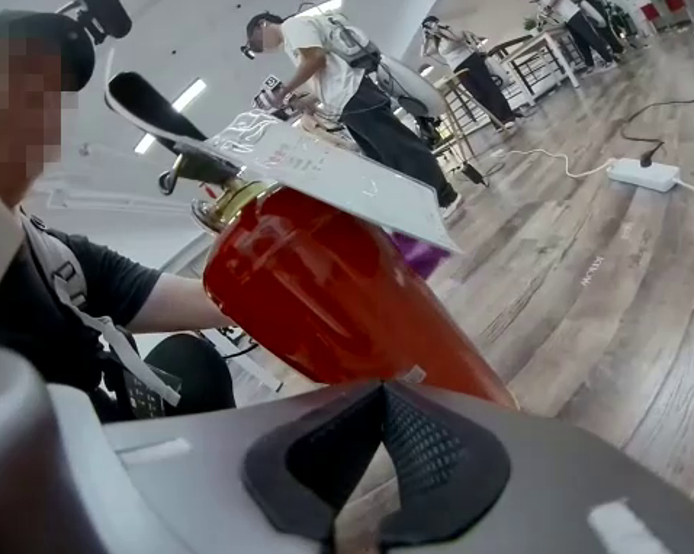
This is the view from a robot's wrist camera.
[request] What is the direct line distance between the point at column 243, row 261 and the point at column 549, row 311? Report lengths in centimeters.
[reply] Just about 47.7 centimeters.
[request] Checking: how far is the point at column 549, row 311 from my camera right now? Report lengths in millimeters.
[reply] Approximately 305 millimeters.
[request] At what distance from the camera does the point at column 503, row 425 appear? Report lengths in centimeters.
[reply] Maybe 5.2 centimeters.
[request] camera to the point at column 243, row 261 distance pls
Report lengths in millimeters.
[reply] Somewhere near 120 millimeters.
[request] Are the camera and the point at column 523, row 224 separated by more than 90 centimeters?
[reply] No.
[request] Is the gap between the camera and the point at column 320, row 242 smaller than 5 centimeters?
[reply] No.
